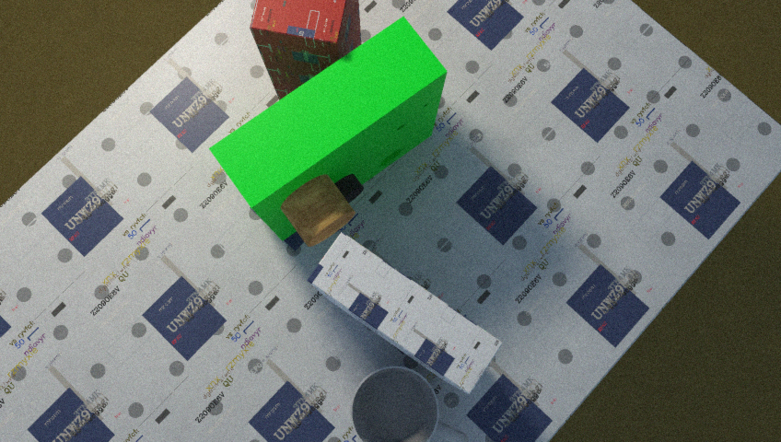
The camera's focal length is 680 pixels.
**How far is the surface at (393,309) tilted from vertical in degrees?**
90

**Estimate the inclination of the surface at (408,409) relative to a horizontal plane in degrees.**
0

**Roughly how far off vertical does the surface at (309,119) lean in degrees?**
90

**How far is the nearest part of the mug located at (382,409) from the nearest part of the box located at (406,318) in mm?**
8

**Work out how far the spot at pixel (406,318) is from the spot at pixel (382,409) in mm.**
219

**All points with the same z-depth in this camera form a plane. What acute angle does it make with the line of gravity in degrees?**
80

